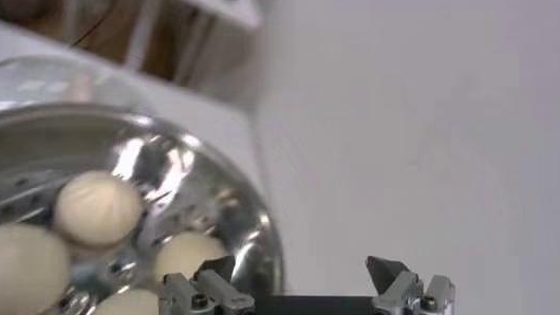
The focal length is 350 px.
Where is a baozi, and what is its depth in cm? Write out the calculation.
Location: (98, 208)
Edge pixels: (81, 243), (114, 176)
Size in pixels = sqrt((114 - 81)**2 + (243 - 176)**2) = 75 px
True size ~ 7.2 cm
Distance = focal length * true size / size in pixels = 350 * 7.2 / 75 = 33.6 cm
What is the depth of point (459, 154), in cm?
41.4
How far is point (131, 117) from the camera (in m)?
0.391
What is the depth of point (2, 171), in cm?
33.3
